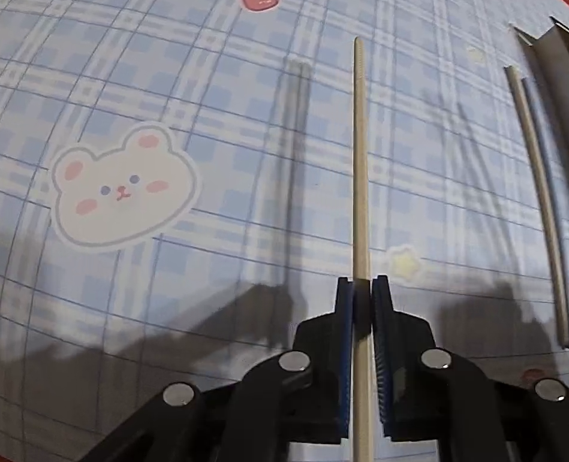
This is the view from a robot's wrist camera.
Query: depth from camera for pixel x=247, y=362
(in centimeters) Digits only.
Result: 14.3
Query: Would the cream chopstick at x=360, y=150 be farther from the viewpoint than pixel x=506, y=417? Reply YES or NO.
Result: YES.
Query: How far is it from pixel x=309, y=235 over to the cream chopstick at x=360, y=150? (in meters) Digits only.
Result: 0.044
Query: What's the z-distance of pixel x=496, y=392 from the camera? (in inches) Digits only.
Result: 2.7
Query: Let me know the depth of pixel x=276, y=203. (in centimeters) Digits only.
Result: 16.4
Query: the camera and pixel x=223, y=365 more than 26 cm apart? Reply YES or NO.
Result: NO.
